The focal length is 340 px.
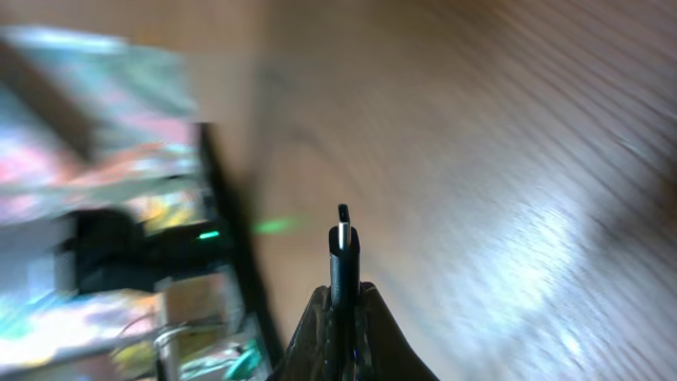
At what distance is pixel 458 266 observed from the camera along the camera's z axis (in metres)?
0.149

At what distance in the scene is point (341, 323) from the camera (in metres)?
0.076

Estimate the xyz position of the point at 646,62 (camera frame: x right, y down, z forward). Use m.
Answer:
(0.084, -0.034, 0.091)

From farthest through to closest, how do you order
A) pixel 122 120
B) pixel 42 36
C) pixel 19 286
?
1. pixel 122 120
2. pixel 42 36
3. pixel 19 286

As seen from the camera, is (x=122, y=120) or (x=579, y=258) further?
(x=122, y=120)

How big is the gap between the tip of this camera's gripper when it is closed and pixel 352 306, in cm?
1.6

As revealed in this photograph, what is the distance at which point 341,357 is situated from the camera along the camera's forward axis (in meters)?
0.064

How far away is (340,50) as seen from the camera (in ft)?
0.699

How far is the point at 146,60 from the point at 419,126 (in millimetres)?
823

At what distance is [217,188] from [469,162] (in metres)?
0.362

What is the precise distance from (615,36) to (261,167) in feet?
0.961

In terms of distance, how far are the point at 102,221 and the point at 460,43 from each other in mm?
362

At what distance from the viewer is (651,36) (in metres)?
0.090

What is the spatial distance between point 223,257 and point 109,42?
0.623 m

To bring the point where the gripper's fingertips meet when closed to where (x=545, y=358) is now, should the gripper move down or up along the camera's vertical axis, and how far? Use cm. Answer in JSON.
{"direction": "down", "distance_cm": 2.5}

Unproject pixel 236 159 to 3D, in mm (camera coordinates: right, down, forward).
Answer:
(-121, -36, 418)

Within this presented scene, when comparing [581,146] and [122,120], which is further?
[122,120]

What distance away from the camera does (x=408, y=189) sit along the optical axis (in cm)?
17.1

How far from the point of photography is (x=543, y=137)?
115 millimetres

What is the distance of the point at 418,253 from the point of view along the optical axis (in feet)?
0.554

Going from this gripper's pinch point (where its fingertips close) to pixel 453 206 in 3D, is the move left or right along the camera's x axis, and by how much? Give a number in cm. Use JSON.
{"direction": "right", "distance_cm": 5.1}

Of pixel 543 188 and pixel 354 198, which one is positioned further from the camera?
pixel 354 198

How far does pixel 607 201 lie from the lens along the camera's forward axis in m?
0.101

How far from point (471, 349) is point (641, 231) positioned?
81 millimetres

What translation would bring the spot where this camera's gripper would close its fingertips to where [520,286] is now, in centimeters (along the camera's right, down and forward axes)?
(6.8, 0.1, 3.0)

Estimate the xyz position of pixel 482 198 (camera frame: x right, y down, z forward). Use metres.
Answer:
(0.059, 0.004, 0.136)

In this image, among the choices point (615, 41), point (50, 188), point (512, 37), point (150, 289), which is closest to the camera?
point (615, 41)
